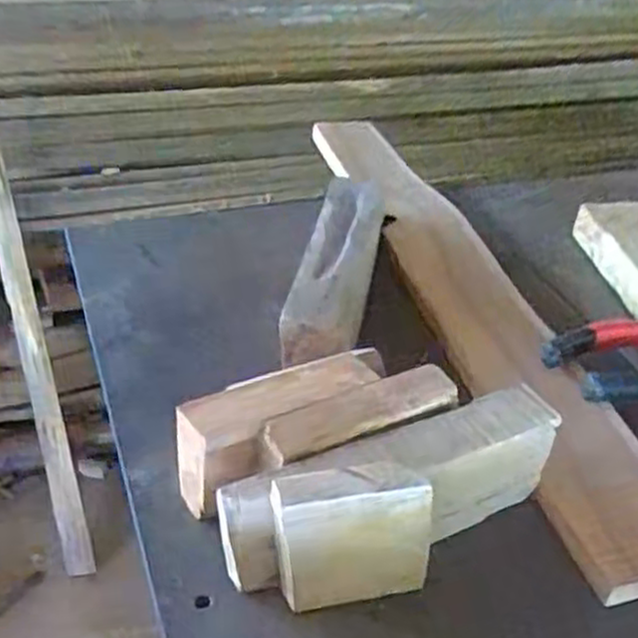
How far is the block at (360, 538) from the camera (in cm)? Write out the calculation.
Edge pixels: (274, 534), (432, 534)
Actual size ≈ 6.8 cm
Apparent size = 432 − 274 = 158 px
Focal length ≈ 790 px
Distance from the camera = focal length × actual size ÷ apparent size = 790 × 6.8 ÷ 158 = 34.0 cm
